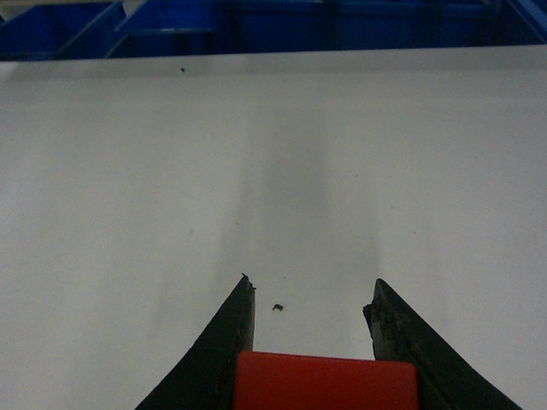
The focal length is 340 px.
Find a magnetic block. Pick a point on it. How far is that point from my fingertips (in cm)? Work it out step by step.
Where the fingertips would meet: at (311, 289), depth ≈ 10.1 cm
Magnetic block: at (325, 381), depth ≈ 6.2 cm
Forward = object depth − fingertip depth = 6.2 − 10.1 = -3.9 cm
Right of the fingertips ≈ -0.1 cm
Down from the fingertips ≈ 0.8 cm
Total distance = √(forward² + right² + down²) = √((-3.9)² + (-0.1)² + 0.8²) = 4.0 cm
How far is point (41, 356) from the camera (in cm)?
21.5
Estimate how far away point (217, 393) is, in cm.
6.1
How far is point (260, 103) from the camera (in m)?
0.33
